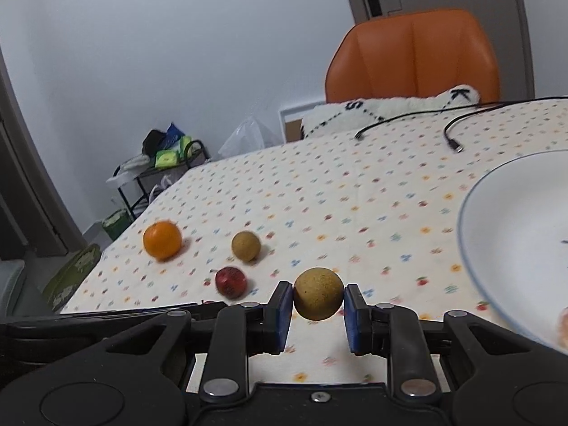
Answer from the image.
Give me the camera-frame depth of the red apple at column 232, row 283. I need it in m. 0.245 m
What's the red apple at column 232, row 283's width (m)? 0.025 m
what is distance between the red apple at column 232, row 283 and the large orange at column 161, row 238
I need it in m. 0.125 m
